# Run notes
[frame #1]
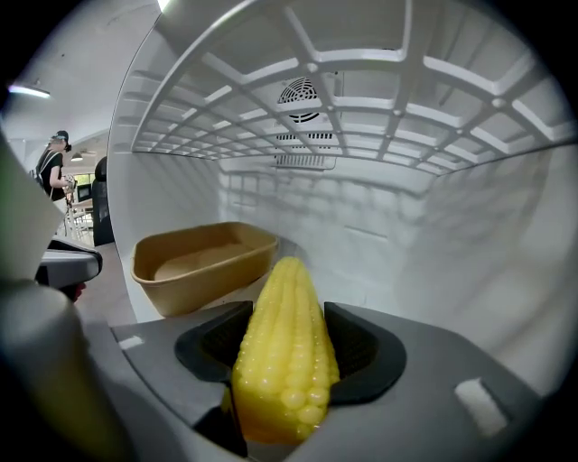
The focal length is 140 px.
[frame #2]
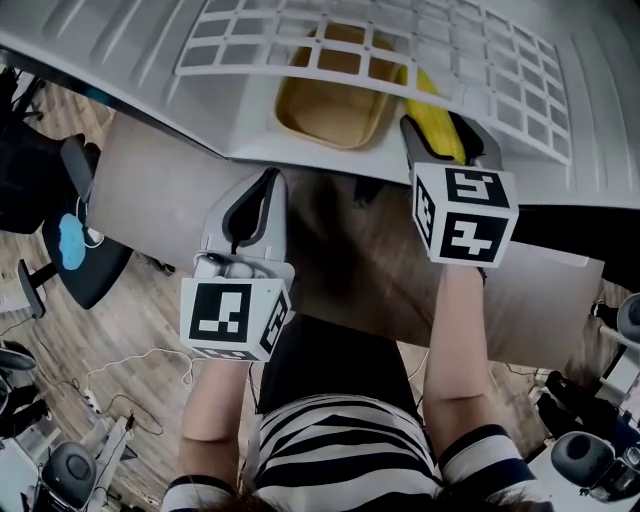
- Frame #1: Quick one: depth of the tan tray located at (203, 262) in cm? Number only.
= 17.5
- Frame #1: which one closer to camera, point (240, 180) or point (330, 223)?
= point (330, 223)
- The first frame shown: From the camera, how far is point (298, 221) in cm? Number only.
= 20.6
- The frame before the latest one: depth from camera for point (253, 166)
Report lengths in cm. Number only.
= 22.6
